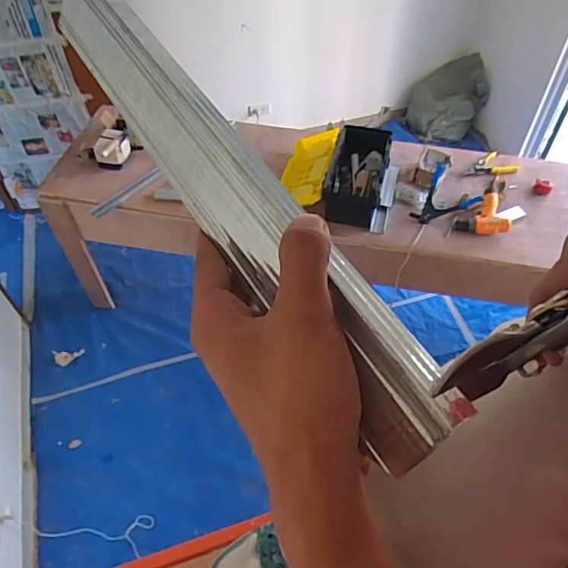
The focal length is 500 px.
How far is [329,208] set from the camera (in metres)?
1.803

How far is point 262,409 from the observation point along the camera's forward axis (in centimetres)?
20.1

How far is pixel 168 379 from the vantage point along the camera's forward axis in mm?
2282

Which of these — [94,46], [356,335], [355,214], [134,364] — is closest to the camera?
[356,335]

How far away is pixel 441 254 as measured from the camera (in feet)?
5.999

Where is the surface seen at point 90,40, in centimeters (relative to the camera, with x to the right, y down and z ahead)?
(-13.4, -16.9, 35.6)

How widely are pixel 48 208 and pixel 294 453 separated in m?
2.115

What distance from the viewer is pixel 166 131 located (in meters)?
0.300

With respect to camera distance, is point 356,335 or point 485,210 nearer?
point 356,335

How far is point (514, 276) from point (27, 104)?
236.5 cm

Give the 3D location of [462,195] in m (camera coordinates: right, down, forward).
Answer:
(0.708, -0.351, 1.987)

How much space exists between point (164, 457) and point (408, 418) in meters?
2.063

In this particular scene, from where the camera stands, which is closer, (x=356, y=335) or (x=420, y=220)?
(x=356, y=335)

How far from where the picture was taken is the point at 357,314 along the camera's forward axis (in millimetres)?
207

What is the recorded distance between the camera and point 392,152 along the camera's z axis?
2098 mm

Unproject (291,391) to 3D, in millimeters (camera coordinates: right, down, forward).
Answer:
(3, 42, 196)

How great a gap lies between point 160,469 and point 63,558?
17.26 inches

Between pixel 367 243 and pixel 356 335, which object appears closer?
pixel 356 335

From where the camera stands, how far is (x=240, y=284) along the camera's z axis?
0.265m

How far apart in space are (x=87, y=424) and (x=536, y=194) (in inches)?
81.60

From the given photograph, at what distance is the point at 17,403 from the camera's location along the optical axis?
6.696ft

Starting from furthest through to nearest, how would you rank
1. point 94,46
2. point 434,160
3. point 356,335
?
point 434,160, point 94,46, point 356,335

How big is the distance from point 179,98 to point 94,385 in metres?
2.191
